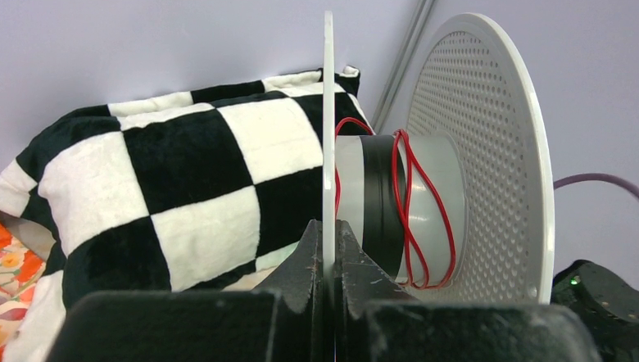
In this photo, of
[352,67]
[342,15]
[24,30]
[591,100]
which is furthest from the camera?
[352,67]

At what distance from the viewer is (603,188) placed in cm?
62.3

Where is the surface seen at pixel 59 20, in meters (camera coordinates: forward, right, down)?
(0.497, -0.359, -0.221)

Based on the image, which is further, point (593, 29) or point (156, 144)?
point (593, 29)

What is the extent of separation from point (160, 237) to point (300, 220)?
23.1cm

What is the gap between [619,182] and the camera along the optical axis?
1.968 ft

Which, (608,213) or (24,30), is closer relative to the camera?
(24,30)

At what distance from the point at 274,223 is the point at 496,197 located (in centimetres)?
46.8

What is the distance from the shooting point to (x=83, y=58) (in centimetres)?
54.3

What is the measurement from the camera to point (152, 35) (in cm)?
57.5

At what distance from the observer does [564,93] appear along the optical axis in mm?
641

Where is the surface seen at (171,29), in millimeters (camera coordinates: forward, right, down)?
(585, -241, -248)

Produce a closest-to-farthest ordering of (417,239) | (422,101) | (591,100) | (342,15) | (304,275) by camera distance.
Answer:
(304,275), (417,239), (422,101), (591,100), (342,15)

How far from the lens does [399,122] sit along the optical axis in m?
0.988

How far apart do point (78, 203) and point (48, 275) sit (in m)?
0.125

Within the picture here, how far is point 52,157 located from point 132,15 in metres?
0.240

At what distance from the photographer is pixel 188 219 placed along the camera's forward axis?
493 mm

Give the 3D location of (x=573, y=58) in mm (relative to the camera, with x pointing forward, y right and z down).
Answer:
(617, 458, -221)

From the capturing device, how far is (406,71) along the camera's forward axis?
92.3 centimetres

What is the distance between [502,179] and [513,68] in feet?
0.145

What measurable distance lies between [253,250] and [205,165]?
0.163 meters

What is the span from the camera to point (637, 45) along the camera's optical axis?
1.776 feet

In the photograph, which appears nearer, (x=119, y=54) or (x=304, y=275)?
(x=304, y=275)
